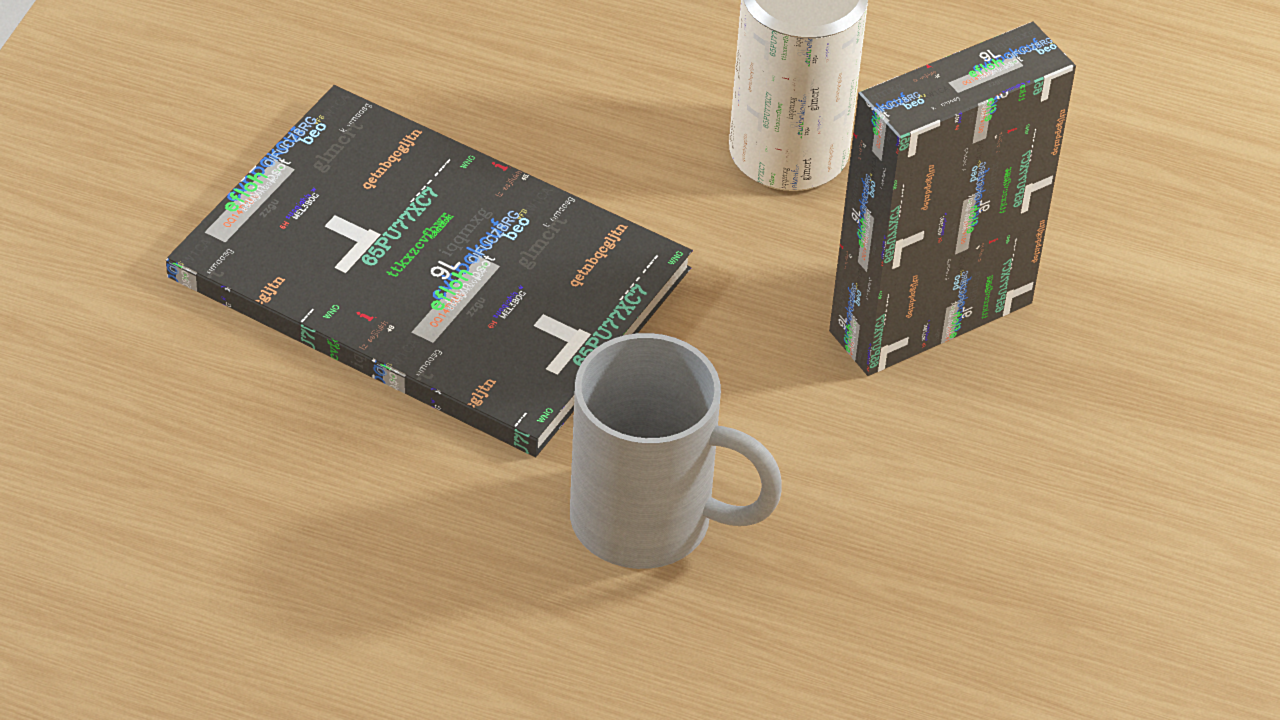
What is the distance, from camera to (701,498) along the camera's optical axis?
1.71 m

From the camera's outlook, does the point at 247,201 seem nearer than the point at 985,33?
Yes

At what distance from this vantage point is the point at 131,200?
6.176 ft

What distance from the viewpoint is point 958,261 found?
5.878ft

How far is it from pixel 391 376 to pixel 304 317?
58 millimetres

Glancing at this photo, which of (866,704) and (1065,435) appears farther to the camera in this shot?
(1065,435)

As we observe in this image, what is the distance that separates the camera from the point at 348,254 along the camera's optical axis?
184.3cm

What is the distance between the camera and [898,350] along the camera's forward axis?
1.82 metres

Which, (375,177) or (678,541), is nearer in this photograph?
(678,541)

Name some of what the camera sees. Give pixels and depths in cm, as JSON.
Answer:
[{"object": "box", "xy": [949, 196], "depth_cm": 174.7}, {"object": "mug", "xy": [654, 478], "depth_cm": 167.8}]

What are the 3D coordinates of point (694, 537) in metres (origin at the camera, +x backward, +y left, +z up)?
(-1.732, -0.027, -0.088)

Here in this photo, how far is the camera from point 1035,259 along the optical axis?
6.006ft

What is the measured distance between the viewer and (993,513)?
1763 mm

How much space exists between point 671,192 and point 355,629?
0.34m

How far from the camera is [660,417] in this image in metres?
1.75

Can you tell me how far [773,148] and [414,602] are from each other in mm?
340

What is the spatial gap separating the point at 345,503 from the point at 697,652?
0.20 metres

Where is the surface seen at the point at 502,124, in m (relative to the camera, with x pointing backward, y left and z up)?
(-1.932, 0.076, 0.130)
